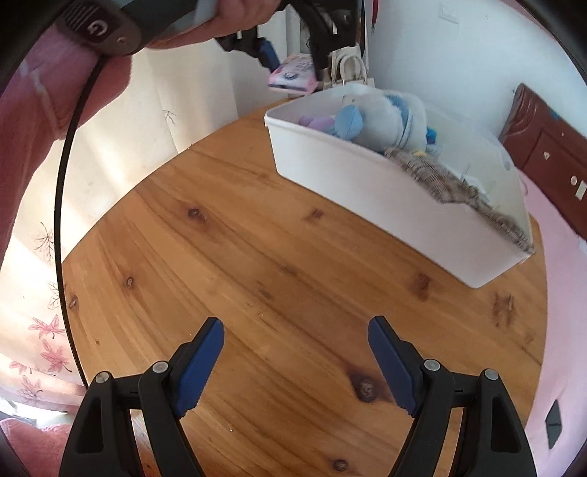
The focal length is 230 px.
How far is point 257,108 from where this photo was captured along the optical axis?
0.452 m

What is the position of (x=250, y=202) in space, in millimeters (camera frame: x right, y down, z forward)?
(-54, -64, 252)

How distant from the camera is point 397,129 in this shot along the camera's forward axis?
0.183 meters

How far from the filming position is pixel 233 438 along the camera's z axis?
12.8cm

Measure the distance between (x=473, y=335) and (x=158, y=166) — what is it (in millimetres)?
531

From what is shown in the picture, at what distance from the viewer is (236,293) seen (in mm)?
194

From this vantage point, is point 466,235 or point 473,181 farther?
point 473,181

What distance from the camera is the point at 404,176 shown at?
0.159 m

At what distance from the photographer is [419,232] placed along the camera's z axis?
19.2 centimetres

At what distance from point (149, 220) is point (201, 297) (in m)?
0.143

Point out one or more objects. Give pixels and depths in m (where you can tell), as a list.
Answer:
- wooden table (239, 257): 0.213 m
- pack (294, 75)

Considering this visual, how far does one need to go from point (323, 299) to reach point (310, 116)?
23.9 cm

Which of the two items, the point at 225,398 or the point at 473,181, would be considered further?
the point at 473,181

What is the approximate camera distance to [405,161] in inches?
5.48

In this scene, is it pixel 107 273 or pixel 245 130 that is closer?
pixel 107 273

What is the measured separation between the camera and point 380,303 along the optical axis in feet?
0.612

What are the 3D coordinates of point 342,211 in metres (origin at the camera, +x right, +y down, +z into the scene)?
(0.050, -0.051, 0.243)

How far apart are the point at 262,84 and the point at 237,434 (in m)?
0.608
